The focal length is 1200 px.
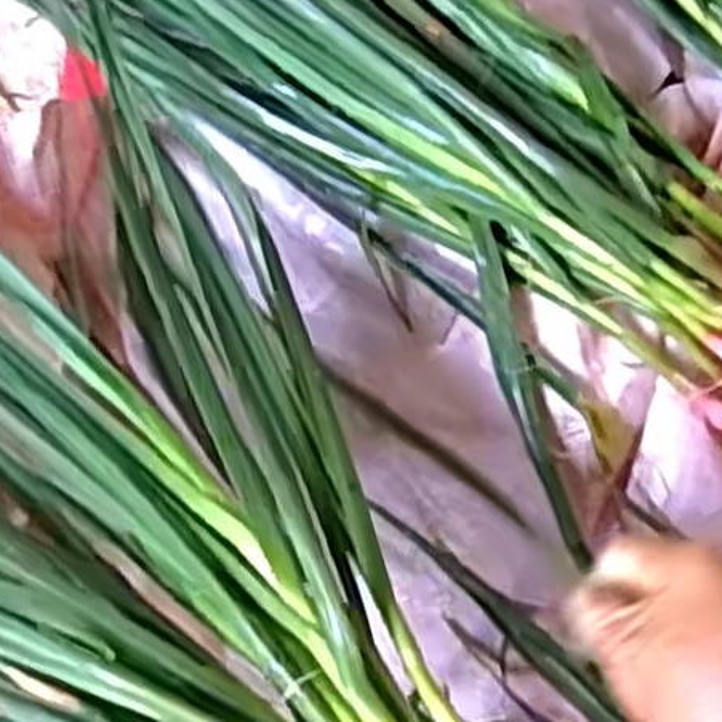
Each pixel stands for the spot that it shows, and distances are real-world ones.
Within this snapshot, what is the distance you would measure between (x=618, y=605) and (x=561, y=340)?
0.573 feet

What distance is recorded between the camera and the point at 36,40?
716 millimetres

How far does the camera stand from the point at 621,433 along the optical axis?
596mm

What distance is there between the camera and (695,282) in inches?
22.56

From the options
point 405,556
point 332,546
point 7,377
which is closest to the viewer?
point 332,546

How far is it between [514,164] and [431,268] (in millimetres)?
76

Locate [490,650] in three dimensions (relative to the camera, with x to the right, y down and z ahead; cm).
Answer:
(6.7, 14.9, 61.7)

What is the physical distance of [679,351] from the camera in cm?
59.8

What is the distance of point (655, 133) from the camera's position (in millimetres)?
607

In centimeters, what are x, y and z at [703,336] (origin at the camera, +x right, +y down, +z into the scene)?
(17.0, -1.2, 58.1)

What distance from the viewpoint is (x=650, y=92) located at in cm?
64.2

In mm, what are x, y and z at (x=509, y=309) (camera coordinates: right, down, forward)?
(75, -26, 598)

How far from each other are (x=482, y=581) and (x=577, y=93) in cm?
25.2

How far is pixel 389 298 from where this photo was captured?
2.112ft

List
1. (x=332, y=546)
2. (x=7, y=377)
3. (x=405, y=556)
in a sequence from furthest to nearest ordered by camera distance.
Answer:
1. (x=405, y=556)
2. (x=7, y=377)
3. (x=332, y=546)

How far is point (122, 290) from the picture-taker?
65.9cm

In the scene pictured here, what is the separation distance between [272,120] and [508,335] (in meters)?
0.18

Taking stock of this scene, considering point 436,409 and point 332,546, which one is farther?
point 436,409

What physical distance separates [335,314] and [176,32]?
177 mm

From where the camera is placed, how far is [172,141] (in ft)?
2.20

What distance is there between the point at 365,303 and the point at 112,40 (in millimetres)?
201

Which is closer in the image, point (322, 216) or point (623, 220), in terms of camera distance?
point (623, 220)
